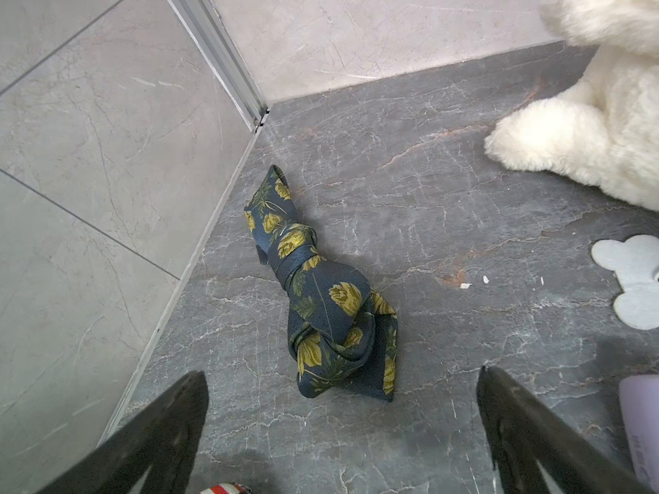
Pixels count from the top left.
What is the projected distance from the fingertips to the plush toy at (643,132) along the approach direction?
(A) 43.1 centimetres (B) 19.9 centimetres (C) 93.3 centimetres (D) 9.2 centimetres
D
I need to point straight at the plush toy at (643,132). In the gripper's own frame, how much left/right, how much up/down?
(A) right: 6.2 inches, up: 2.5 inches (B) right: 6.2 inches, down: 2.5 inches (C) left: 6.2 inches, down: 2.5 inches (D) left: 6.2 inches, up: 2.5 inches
A
